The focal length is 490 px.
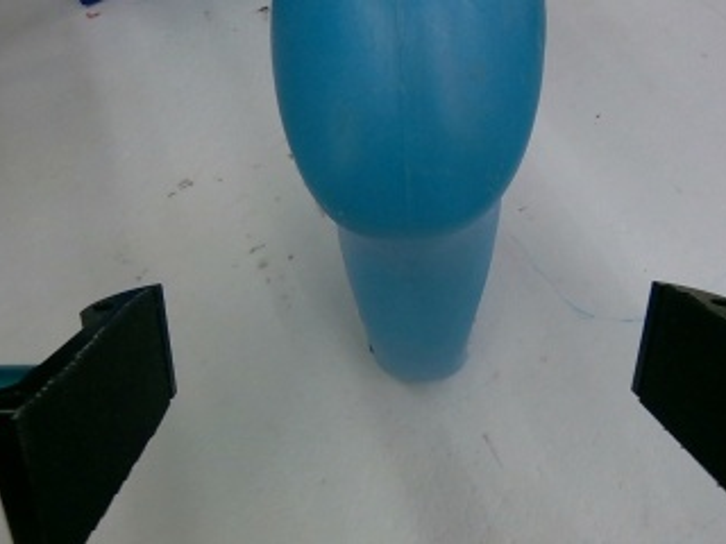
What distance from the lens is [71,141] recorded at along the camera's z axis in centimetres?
31.0

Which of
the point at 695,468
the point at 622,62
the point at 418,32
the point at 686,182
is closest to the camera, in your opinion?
the point at 418,32

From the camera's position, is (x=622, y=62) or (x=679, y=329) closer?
(x=679, y=329)

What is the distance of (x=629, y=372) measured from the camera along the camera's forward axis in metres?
0.21

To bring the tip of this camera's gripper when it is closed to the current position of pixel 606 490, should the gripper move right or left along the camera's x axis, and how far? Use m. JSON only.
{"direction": "right", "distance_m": 0.090}

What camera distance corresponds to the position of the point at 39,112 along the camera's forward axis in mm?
325

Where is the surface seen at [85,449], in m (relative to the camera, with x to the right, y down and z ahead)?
(-0.040, 0.025, 0.069)

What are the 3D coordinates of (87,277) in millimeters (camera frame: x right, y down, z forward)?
(-152, 3, 266)

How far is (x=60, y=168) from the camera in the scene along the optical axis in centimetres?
30.2

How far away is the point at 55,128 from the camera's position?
12.49 inches

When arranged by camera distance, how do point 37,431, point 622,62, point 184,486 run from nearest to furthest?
point 37,431 < point 184,486 < point 622,62

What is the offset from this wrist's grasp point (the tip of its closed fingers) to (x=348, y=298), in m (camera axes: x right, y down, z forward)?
(-0.013, 0.006, 0.129)

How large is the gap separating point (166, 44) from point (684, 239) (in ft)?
1.10

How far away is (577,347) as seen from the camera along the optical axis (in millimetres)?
218

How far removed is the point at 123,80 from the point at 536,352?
30.9cm

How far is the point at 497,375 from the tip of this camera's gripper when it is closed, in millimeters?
124

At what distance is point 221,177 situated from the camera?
0.925ft

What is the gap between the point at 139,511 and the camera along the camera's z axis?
213mm

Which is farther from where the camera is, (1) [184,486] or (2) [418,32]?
(1) [184,486]

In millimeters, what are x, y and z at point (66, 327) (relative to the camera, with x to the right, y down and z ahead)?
(-157, 29, 255)

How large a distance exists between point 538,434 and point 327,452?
89 millimetres

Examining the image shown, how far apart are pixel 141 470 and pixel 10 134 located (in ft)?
0.82

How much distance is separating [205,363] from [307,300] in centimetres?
5.8

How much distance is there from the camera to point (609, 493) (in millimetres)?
194

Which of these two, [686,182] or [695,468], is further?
[686,182]

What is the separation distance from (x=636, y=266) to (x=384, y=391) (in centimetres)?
12.9

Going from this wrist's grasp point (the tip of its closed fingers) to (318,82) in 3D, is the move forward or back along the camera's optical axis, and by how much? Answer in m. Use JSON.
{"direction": "back", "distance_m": 0.026}
